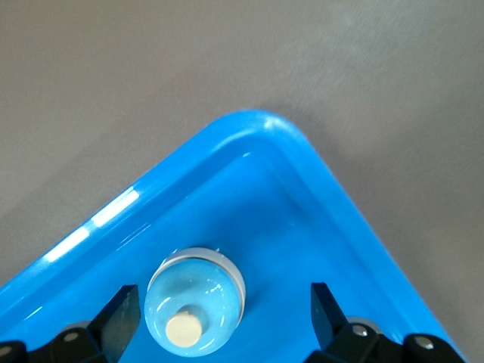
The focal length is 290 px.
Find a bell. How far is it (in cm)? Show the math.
Location: (195, 303)
Edges: (163, 346), (226, 257)
Apparent size = √((226 - 163)² + (346 - 257)²) = 109 px
True size ≈ 6.3 cm
Depth = focal length × true size / apparent size = 290 × 6.3 / 109 = 16.8 cm
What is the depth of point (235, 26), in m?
0.181
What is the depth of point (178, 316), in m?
0.156
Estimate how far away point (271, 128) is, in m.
0.155
